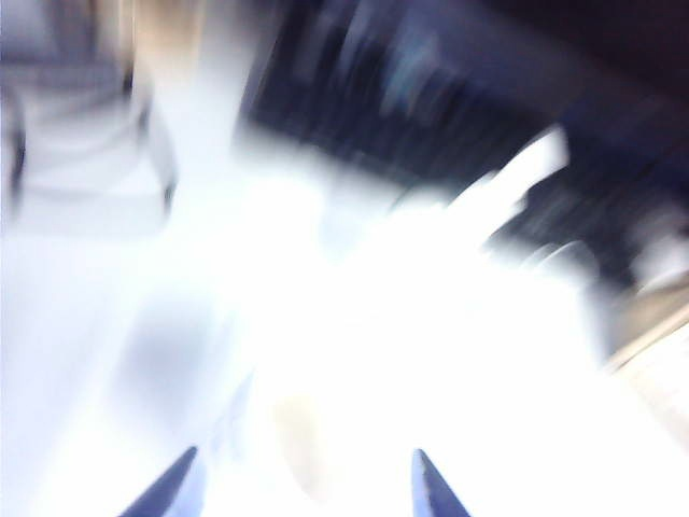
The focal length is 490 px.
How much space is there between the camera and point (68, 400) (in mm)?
247

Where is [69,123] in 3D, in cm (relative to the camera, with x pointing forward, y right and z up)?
(32.9, -19.0, 9.1)

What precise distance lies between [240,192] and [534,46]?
0.842ft

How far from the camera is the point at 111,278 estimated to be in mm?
288

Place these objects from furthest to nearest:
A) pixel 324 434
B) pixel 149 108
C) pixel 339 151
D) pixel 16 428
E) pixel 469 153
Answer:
pixel 469 153 > pixel 339 151 > pixel 149 108 > pixel 324 434 > pixel 16 428

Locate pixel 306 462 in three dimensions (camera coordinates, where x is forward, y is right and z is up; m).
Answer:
(0.284, -0.027, -0.117)

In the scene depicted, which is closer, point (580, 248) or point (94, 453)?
point (94, 453)

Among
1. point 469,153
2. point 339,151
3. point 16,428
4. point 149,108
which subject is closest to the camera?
point 16,428

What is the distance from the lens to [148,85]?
1.237 ft

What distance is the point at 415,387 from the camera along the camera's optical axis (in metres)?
0.344

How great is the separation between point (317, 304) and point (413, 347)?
0.263ft

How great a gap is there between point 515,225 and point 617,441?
20.0 centimetres

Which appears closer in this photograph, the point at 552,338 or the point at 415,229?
the point at 415,229

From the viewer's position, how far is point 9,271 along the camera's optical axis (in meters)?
0.265

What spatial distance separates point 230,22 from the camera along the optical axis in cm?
45.7

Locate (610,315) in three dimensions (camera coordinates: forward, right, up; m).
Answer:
(0.494, 0.259, -0.055)

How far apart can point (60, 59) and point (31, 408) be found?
0.218 m

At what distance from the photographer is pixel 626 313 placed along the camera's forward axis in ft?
1.582

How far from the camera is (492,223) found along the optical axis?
0.292 m

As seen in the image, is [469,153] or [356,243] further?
[469,153]

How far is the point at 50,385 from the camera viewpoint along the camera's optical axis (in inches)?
9.71

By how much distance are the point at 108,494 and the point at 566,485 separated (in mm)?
306

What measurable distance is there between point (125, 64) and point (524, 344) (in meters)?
0.376
